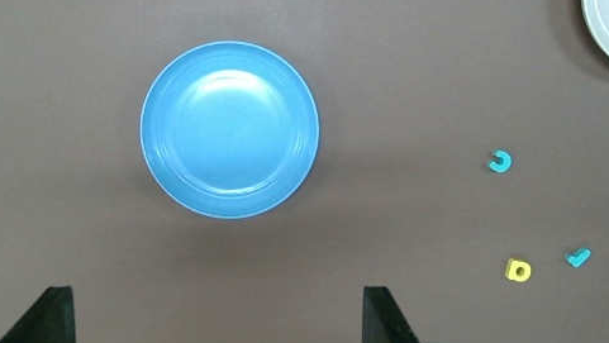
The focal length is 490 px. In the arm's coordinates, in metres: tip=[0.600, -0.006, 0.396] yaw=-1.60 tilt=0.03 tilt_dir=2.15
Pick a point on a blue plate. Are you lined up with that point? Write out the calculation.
Blue plate: pixel (228, 128)
Going straight down, the gripper lands at: (250, 129)
Error right in the image ≈ -0.025 m
Error up in the image ≈ 0.002 m
Image right, in the arm's axes = (cos(yaw), sin(yaw)) = (cos(-1.60), sin(-1.60)) = (-0.029, -1.000)
Image up, in the arm's axes = (-sin(yaw), cos(yaw)) = (1.000, -0.029)
Move = error right × image right + error up × image up = -0.025 × (-0.029, -1.000) + 0.002 × (1.000, -0.029) = (0.003, 0.025) m
Goal = tip + move = (0.600, -0.006) + (0.003, 0.025) = (0.603, 0.019) m
Length of the move = √(0.003² + 0.025²) = 0.025 m
Lined up (within 0.02 m)? 0.025 ≥ 0.02, so no
